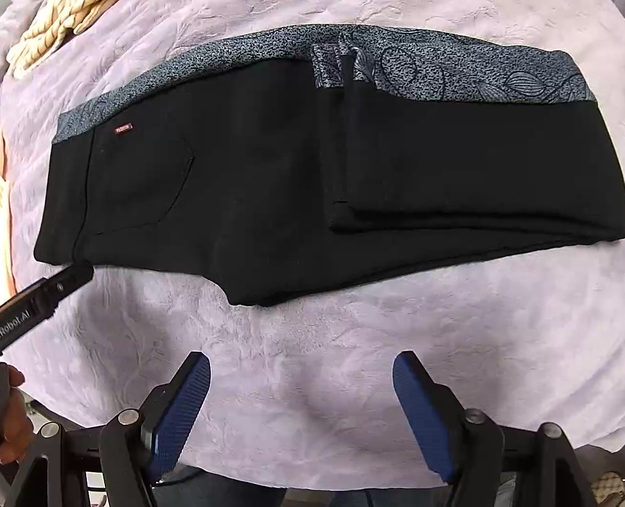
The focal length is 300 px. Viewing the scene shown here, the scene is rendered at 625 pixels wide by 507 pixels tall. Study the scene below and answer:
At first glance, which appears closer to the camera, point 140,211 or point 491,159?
point 491,159

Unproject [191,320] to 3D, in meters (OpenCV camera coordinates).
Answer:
(-0.082, 0.045, 0.188)

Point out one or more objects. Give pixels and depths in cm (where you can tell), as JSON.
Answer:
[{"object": "grey patterned waistband", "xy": [453, 75], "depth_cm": 15.4}, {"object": "pants", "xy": [259, 181], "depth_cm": 17.9}, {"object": "striped cream garment", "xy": [65, 12]}]

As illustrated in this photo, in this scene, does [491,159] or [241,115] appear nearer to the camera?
[491,159]

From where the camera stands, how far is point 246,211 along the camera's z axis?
0.17m

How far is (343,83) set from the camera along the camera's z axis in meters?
0.17

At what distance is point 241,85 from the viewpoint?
0.19 meters

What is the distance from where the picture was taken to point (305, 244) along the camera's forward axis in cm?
16.1

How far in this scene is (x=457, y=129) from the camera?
15.4cm

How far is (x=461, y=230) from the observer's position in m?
0.15

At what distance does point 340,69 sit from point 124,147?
18.8cm

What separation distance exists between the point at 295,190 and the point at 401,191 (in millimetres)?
61

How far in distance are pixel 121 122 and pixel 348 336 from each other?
0.863 ft

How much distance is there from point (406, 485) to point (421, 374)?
0.14 meters

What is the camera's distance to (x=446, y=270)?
158 millimetres

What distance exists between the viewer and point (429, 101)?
0.16 meters

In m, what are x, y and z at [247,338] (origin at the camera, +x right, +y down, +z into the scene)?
(-0.041, 0.053, 0.178)

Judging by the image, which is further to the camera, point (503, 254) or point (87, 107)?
point (87, 107)
